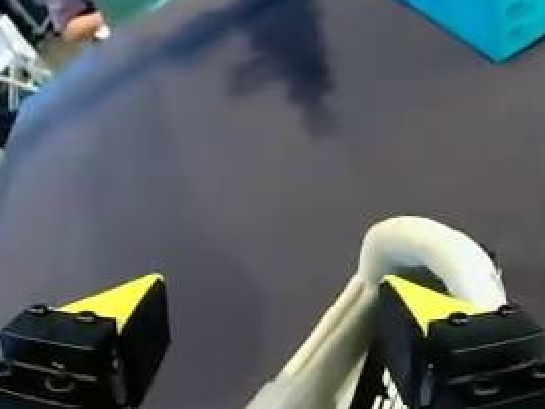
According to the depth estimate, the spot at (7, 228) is 50.2 cm from the camera.
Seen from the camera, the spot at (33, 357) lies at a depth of 7.5 cm.
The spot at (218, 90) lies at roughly 45.7 cm from the camera.
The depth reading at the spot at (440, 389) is 7.4 cm.
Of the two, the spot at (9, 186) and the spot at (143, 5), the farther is the spot at (143, 5).
